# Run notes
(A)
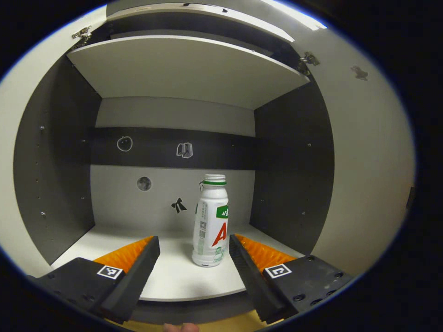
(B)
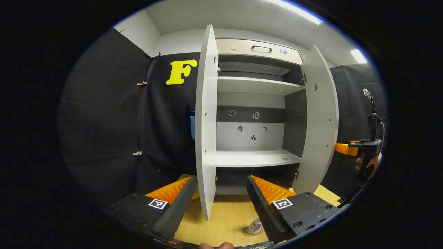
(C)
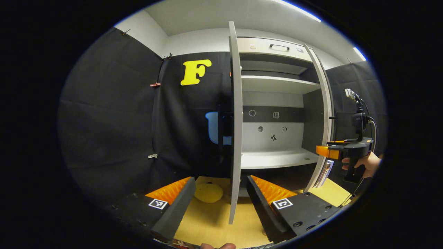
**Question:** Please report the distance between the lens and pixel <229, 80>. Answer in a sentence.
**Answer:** The depth is 921 mm.

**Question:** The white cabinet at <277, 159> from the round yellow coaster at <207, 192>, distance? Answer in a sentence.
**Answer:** I'd say 501 mm.

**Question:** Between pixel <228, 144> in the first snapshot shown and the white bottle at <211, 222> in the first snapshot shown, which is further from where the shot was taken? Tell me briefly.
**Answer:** Probably pixel <228, 144> in the first snapshot shown.

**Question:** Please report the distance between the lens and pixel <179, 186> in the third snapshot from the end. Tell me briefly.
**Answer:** Roughly 396 mm from the viewpoint.

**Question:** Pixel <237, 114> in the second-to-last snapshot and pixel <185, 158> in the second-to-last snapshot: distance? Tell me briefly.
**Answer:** Around 655 mm, point to point.

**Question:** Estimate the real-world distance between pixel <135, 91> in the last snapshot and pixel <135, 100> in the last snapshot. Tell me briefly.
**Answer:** Close to 86 mm.

